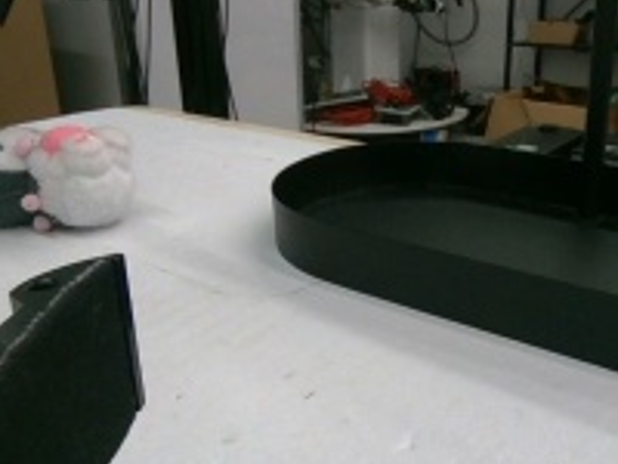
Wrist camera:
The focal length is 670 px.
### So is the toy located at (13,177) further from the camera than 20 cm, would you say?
Yes

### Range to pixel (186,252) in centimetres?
About 35.7 cm from the camera.

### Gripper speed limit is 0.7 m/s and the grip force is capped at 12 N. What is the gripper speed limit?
The gripper speed limit is 0.7 m/s.

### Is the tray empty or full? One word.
Empty

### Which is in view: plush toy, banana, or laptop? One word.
Plush

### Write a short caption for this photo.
A soft pink and white toy and a black oval tray sit on a white table in a cluttered workshop.

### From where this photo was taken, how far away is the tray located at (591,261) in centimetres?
I'd say 31.7 cm.

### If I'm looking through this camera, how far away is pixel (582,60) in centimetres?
Roughly 310.2 cm.

